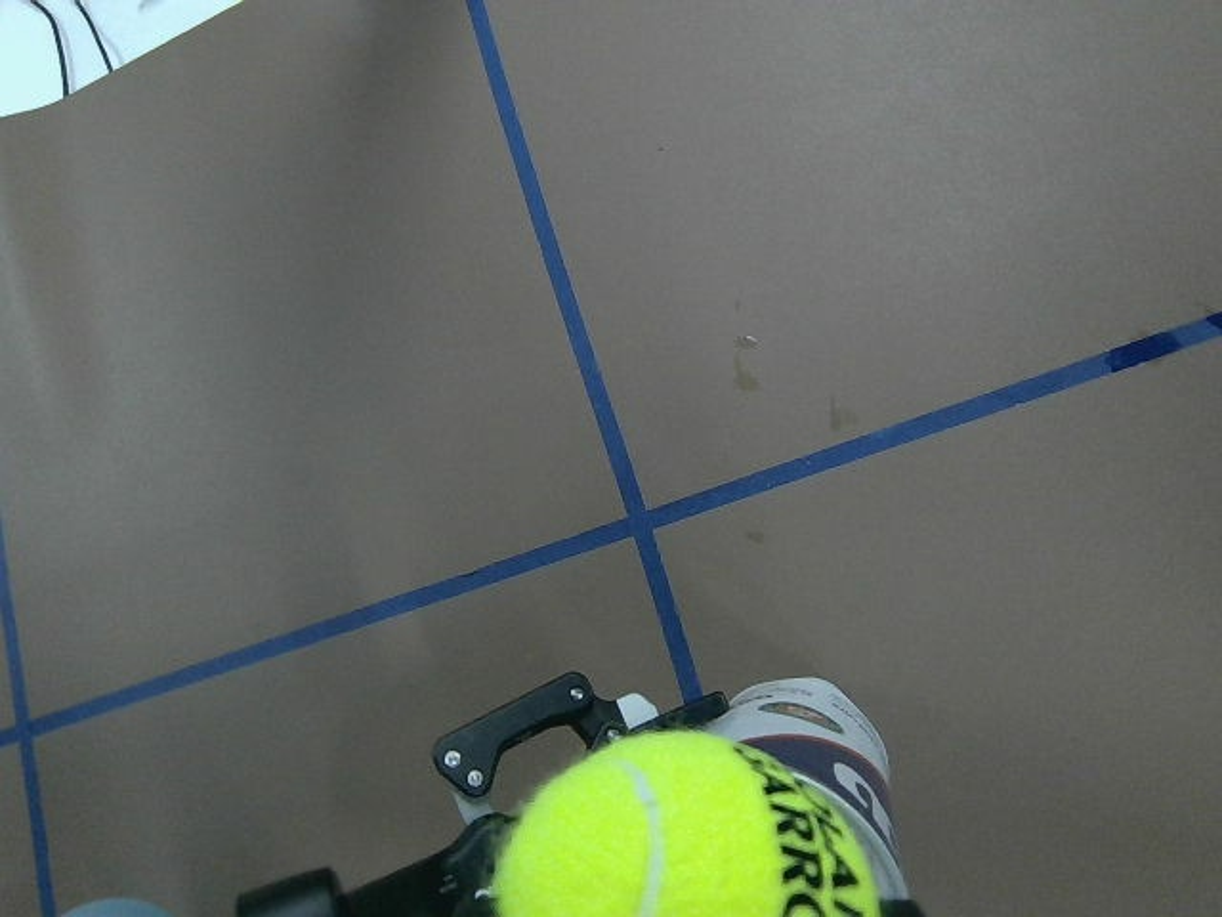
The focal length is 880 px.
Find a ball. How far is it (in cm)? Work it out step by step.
Pixel: (673, 822)
Opposite edges: (516, 824), (846, 824)
Span in pixels = 846 - 516 = 330 px
True span ~ 5.2 cm
Depth = focal length * true span / span in pixels = 880 * 5.2 / 330 = 13.9 cm
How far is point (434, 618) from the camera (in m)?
0.466
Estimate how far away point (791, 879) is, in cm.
12.5
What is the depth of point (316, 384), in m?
0.507
